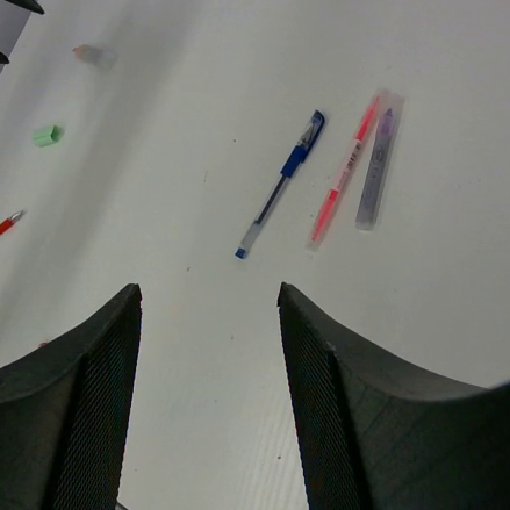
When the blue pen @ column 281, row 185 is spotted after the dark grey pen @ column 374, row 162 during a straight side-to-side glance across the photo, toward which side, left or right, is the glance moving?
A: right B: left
B
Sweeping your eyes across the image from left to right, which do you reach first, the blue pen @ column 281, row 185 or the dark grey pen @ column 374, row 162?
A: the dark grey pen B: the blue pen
B
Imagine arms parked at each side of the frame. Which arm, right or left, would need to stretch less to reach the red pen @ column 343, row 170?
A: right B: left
A
